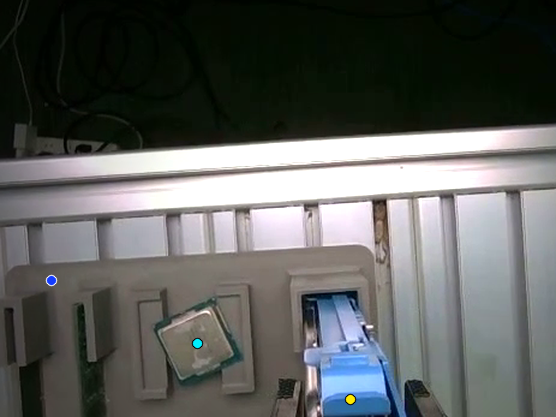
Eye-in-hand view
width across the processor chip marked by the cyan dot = 1.4 inches
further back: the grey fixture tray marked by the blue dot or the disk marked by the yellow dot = the grey fixture tray
